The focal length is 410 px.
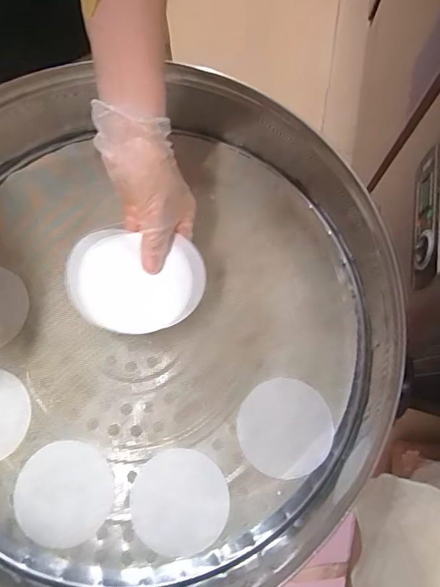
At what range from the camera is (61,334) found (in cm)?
45.3

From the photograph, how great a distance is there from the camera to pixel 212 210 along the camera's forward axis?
0.48 m

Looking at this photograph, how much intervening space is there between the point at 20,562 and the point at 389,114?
0.97 meters

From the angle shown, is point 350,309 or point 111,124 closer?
point 111,124

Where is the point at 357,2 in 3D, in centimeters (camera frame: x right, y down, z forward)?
(41.6, -87.9, 124.1)

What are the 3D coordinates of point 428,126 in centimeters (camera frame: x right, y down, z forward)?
(26.2, -21.0, 51.5)

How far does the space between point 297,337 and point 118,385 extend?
0.651ft

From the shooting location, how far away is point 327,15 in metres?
1.31

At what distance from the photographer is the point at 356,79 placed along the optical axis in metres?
1.21

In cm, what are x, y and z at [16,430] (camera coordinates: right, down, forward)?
(-21.1, 14.2, 42.5)

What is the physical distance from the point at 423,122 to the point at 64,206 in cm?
46.3

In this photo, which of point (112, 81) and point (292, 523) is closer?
point (112, 81)

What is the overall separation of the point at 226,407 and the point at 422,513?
0.23 m

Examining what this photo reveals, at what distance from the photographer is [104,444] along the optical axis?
421 millimetres

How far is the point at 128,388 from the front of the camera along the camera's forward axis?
436 mm

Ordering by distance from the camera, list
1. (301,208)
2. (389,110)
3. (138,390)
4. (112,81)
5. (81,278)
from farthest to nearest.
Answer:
(389,110) → (301,208) → (138,390) → (81,278) → (112,81)

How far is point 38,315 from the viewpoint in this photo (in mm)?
457

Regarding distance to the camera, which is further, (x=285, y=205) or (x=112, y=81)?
(x=285, y=205)

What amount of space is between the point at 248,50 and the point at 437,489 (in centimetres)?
153.1

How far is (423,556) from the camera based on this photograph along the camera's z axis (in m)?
0.42

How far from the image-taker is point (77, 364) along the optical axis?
0.45 meters

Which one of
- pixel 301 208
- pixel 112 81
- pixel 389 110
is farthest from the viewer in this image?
pixel 389 110

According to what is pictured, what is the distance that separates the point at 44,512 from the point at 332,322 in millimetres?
352
